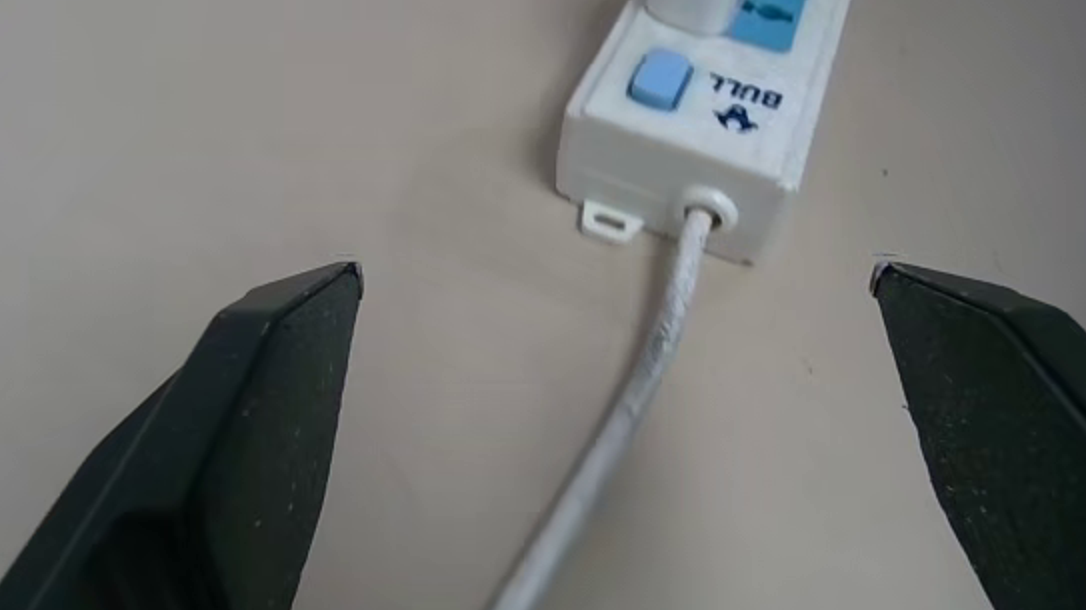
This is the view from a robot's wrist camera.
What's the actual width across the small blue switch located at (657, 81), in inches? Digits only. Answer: 0.5
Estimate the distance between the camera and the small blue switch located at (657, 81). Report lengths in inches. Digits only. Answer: 7.1
